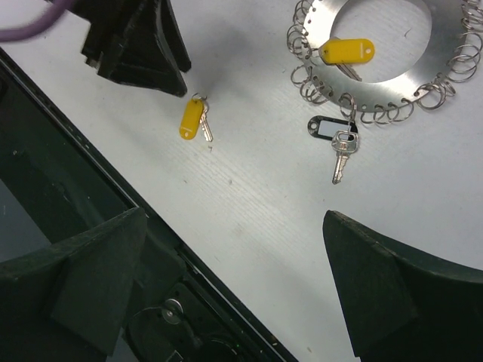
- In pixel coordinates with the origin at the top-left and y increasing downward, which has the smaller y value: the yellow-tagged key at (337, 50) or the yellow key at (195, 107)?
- The yellow-tagged key
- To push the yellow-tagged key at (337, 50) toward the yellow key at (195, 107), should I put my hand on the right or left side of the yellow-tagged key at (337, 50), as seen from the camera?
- Right
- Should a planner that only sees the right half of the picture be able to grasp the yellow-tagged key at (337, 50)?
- Yes
